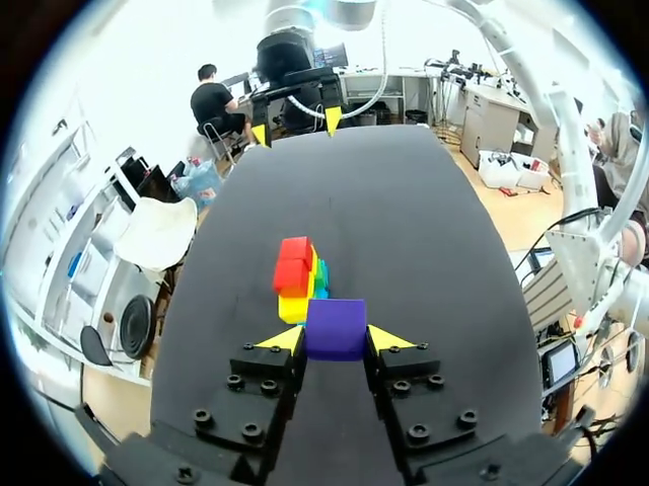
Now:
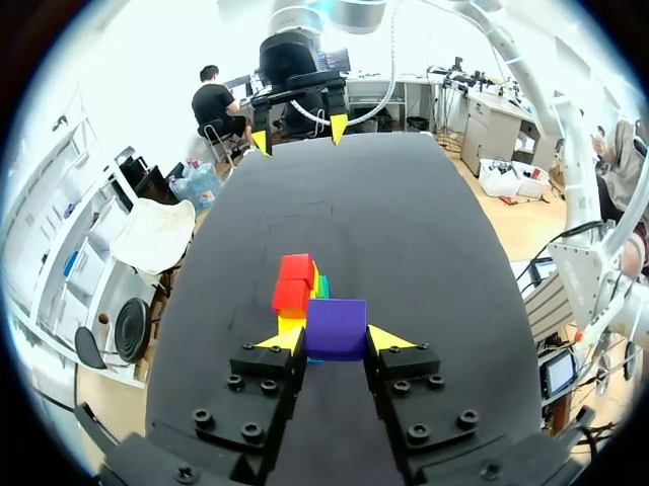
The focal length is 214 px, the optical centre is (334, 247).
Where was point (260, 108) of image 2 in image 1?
[258, 104]
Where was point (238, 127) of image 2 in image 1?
[238, 124]
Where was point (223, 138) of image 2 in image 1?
[223, 135]
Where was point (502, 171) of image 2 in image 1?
[501, 163]
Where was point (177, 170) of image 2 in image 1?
[178, 169]
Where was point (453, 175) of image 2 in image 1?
[451, 167]
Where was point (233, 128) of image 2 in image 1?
[233, 125]
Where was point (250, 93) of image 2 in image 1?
[249, 90]
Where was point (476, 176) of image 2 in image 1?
[475, 168]
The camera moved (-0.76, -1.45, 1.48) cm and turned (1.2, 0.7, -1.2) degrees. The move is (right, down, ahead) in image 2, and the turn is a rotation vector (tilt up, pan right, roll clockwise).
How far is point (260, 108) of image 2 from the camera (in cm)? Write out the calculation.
Same point in image 1: (258, 104)
Lens distortion: too large to triangulate
Depth ≈ 24.0 cm
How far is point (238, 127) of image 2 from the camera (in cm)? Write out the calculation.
Same point in image 1: (238, 124)
Lens distortion: too large to triangulate
Depth ≈ 190.3 cm
